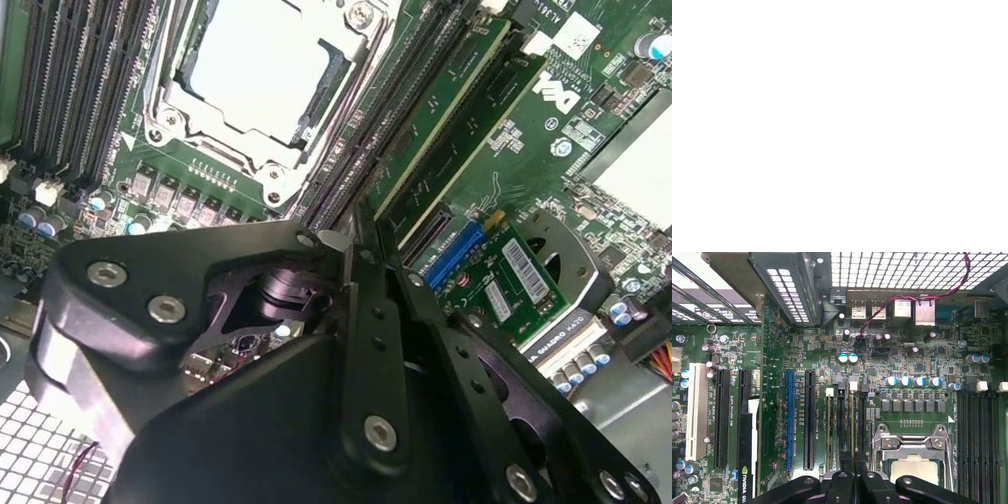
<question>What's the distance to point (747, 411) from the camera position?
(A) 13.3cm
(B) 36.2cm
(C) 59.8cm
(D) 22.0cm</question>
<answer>A</answer>
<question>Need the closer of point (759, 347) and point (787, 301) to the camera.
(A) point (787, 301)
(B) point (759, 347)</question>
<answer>A</answer>
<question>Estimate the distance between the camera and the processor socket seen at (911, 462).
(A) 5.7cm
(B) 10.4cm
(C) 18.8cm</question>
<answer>C</answer>
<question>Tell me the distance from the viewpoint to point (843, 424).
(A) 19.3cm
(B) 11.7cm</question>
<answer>A</answer>
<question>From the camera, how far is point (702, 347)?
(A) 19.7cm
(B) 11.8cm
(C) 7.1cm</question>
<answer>A</answer>
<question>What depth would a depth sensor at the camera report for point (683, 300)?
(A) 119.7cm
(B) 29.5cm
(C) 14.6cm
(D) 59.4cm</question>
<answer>C</answer>
